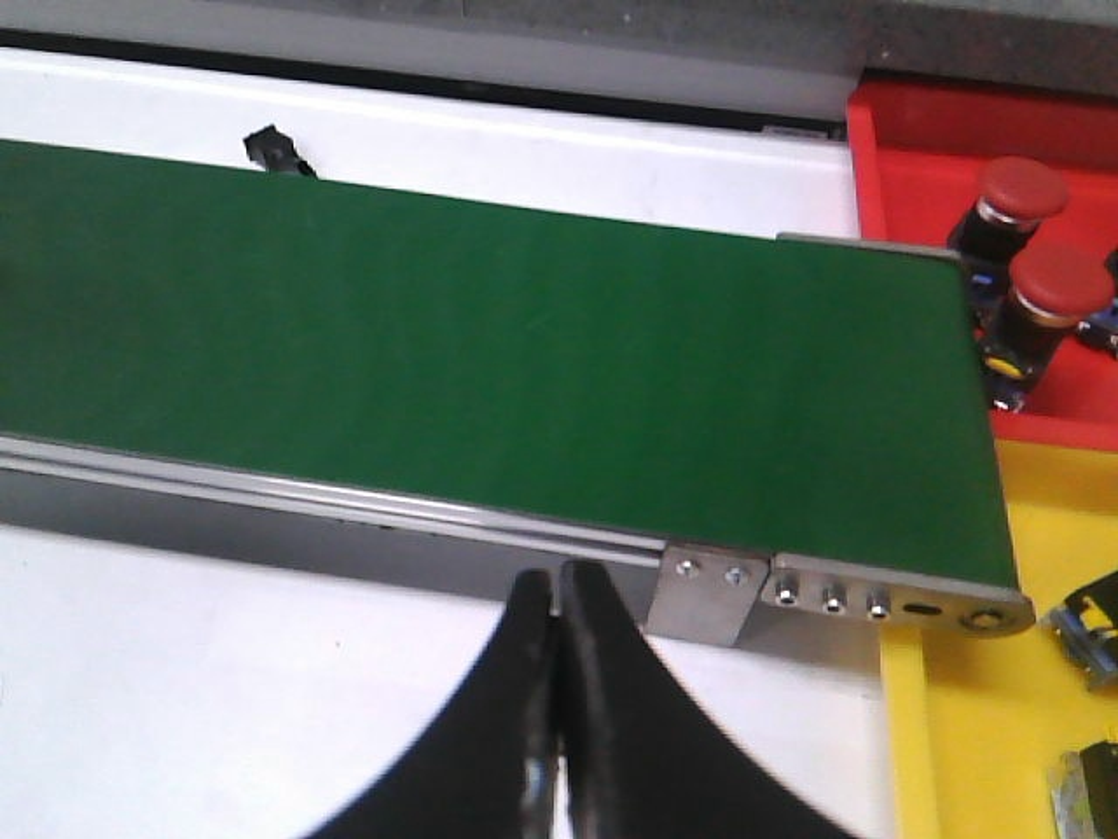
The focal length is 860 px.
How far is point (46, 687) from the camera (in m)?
0.310
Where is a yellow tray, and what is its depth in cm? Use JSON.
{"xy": [984, 712], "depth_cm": 30.9}
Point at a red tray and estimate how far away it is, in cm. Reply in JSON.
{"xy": [921, 135], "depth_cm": 49.4}
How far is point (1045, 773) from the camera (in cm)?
29.7
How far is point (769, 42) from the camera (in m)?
0.460
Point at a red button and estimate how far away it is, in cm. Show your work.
Position in the image: (1026, 191)
Edges: (980, 189), (1066, 189)
Span in pixels = 1066 - 980 = 86 px
Actual span ≈ 3.5 cm
Depth = focal length · actual span / span in pixels = 860 · 3.5 / 86 = 35.0 cm
